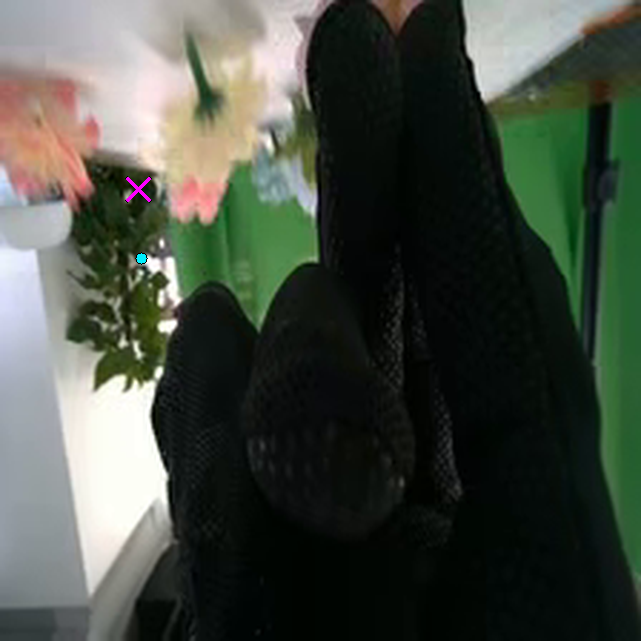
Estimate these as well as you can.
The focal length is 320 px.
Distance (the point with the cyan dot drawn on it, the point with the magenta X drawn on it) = 32 centimeters.
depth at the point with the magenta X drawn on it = 263 centimeters.
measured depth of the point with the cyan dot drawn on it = 271 centimeters.
